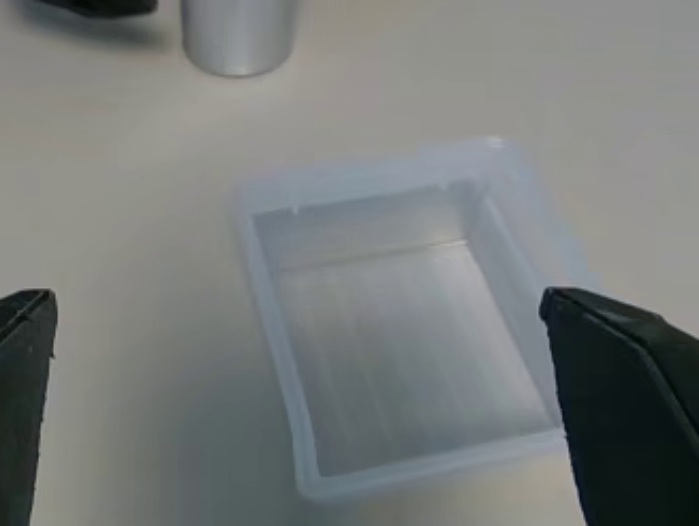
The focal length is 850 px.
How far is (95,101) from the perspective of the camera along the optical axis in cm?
39.1

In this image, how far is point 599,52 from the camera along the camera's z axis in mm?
444

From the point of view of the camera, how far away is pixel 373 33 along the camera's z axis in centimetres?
43.9

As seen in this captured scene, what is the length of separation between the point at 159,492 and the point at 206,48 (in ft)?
0.713

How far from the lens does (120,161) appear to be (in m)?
0.368

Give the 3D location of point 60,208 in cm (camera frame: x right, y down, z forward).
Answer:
(-12.4, -2.4, 34.7)

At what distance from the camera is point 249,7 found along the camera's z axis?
37.8 centimetres

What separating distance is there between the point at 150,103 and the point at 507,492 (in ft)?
0.773

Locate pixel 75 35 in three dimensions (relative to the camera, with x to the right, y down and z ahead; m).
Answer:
(-0.141, -0.118, 0.420)

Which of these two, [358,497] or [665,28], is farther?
[665,28]

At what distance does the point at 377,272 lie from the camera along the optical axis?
34.7cm

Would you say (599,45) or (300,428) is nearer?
(300,428)

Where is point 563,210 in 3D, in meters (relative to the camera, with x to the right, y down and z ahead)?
(0.089, -0.022, 0.375)

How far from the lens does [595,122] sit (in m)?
0.410

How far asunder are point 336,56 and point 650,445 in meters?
0.350

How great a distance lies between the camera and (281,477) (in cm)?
28.6

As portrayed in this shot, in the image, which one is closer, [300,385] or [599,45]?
[300,385]

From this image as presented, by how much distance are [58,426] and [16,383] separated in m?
0.204

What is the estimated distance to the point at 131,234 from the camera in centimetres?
34.3

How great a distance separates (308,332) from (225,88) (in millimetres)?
144

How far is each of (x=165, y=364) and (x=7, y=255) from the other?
0.277 feet
